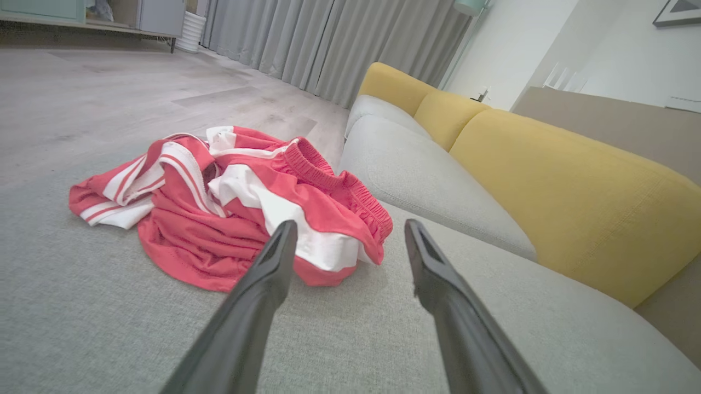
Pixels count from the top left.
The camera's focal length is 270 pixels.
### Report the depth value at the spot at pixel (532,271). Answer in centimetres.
Looks like 47.5 cm.

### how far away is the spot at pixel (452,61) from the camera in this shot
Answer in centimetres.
Maybe 329.3 cm.

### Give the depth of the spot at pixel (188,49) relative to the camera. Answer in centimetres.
It's about 269.6 cm away.

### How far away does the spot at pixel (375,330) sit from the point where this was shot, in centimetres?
The camera is 23.2 cm from the spot at pixel (375,330).

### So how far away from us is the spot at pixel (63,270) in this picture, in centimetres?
Looks like 17.8 cm.

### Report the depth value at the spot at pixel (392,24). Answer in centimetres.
Maybe 318.3 cm.

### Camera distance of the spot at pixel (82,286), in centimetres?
Around 17.4 cm.

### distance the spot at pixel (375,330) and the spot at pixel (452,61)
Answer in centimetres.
Roughly 383.6 cm.

